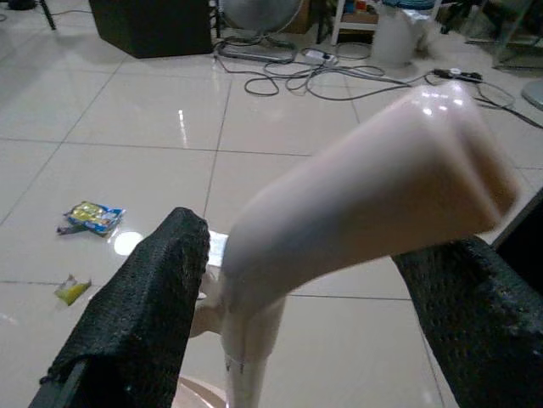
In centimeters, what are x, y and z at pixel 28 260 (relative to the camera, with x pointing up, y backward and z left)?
(-13.8, -86.5, 60.9)

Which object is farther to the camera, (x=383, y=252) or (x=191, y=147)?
(x=191, y=147)

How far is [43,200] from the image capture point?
994 mm

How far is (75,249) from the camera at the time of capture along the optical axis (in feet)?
2.919

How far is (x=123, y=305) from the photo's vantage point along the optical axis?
61mm

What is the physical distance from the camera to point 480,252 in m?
0.068

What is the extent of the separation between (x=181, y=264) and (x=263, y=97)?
142.5cm

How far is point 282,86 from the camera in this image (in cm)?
149.2

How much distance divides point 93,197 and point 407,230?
1.089m

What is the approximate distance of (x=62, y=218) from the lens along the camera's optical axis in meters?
0.954

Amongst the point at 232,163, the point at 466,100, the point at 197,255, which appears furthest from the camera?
the point at 232,163

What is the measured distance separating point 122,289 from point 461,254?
6.6cm

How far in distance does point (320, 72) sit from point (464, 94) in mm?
1658

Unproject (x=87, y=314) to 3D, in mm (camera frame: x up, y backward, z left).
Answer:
(-20, -62, 33)

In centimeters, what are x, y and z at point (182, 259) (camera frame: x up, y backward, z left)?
(-1.2, -7.5, 1.9)

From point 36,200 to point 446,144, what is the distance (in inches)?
46.08

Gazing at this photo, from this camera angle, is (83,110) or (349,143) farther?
(83,110)

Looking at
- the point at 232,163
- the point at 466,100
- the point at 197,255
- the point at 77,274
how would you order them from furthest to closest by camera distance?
the point at 232,163, the point at 77,274, the point at 197,255, the point at 466,100

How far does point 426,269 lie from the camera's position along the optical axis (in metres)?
0.076

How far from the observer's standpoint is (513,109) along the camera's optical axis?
1449 mm

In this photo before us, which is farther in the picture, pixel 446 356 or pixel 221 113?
pixel 221 113

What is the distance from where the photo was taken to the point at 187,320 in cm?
7.8

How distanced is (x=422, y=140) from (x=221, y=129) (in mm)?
1238
